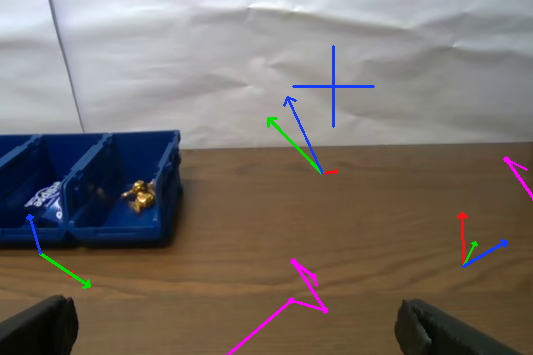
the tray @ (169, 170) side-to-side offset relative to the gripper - 9cm to the left.
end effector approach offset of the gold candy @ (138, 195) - 32cm.
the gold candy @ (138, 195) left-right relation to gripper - Left.
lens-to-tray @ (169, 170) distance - 40cm.
